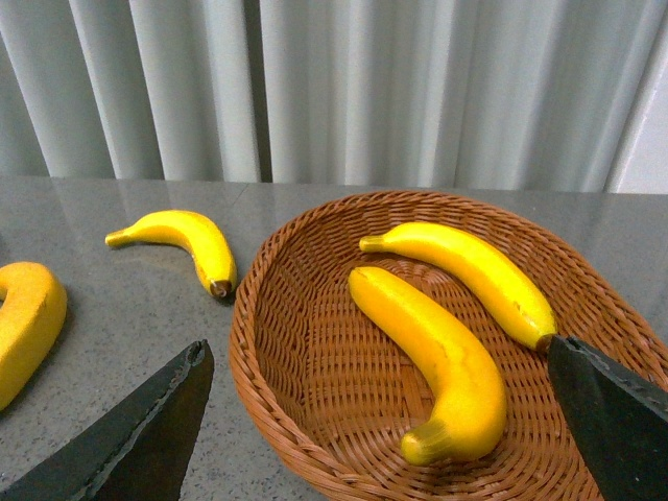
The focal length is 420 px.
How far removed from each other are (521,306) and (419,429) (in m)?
0.143

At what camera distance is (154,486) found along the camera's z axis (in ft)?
0.255

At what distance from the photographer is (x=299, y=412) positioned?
0.246m

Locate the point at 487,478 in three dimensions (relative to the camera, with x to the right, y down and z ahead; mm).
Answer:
(81, 118, 217)

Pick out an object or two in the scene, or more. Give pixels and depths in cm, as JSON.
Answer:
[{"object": "wicker basket", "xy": [271, 344], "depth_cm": 26.7}]

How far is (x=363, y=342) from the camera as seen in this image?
30.7cm

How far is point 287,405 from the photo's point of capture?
0.774ft

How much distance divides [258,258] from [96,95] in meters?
0.477

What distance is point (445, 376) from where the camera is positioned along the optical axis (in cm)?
23.7

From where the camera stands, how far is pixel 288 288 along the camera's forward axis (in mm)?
322

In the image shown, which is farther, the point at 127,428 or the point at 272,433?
the point at 272,433

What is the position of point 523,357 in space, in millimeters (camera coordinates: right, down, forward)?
(135, 73, 295)

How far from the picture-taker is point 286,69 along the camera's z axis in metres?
0.567

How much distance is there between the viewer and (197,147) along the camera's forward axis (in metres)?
0.661

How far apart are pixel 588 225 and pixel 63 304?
580mm

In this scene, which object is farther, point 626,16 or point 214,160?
point 214,160

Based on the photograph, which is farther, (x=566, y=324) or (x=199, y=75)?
(x=199, y=75)

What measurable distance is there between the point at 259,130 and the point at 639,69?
1.723 ft
